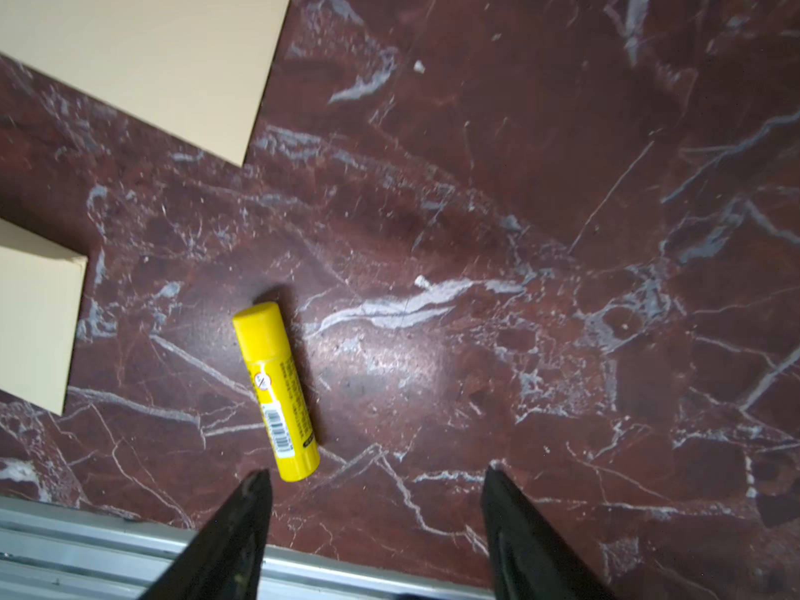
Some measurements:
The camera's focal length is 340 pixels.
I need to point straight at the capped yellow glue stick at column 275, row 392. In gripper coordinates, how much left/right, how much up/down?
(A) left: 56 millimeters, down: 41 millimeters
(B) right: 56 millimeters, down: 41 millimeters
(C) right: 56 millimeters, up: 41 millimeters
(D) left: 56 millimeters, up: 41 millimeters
(A)
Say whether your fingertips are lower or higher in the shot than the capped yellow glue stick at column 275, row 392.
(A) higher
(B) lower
(B)
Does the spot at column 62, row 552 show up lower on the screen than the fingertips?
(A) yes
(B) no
(A)
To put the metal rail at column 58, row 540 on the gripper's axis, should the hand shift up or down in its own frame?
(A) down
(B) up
(A)
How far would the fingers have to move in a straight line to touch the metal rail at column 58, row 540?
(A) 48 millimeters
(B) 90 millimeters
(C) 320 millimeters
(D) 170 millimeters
(C)
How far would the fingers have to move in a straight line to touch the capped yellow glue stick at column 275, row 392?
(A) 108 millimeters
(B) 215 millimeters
(A)
